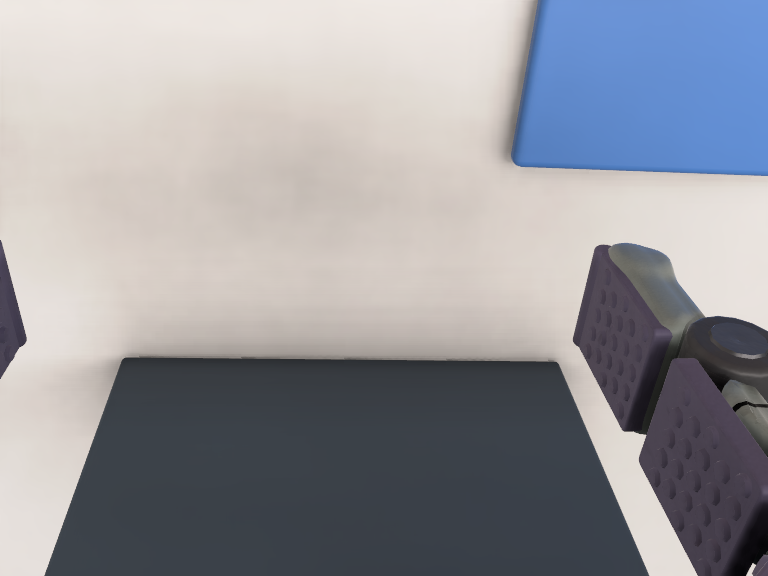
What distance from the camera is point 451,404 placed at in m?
0.267

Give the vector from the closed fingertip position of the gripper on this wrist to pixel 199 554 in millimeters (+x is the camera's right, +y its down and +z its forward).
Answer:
(-38, 75, 67)

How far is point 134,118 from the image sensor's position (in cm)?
22.7

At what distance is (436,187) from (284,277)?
0.063 meters

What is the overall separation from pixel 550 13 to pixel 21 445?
10.13 inches

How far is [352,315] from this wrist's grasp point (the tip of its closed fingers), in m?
0.136

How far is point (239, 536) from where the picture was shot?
21.2 centimetres

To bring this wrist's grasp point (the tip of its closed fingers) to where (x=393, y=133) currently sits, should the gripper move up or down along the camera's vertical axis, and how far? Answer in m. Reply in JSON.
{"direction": "up", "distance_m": 0.050}

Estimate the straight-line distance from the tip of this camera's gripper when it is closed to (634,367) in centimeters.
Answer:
6.0

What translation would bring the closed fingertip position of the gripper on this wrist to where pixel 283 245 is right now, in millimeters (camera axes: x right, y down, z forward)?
(-21, -15, 117)

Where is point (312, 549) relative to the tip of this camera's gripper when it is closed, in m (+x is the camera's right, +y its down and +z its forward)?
(-0.006, 0.075, 0.071)

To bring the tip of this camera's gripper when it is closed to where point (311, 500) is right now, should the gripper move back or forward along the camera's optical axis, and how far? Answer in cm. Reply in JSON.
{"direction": "forward", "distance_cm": 8.6}

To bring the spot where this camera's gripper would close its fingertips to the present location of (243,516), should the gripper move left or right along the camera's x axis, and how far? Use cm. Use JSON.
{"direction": "left", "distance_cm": 2.8}

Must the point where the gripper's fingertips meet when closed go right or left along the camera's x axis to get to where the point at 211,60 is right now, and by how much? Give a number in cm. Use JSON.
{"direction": "left", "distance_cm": 3.7}

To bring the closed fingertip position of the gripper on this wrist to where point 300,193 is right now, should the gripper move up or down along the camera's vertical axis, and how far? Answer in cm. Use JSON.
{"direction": "up", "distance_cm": 3.2}

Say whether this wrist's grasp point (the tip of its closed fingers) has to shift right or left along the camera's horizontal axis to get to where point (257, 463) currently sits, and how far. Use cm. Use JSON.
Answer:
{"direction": "left", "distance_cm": 2.7}

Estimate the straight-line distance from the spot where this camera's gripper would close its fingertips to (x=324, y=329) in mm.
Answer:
139

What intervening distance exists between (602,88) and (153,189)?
0.147m

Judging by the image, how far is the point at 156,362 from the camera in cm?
27.5

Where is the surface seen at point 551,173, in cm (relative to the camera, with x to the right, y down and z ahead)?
(5.7, -3.9, 24.8)
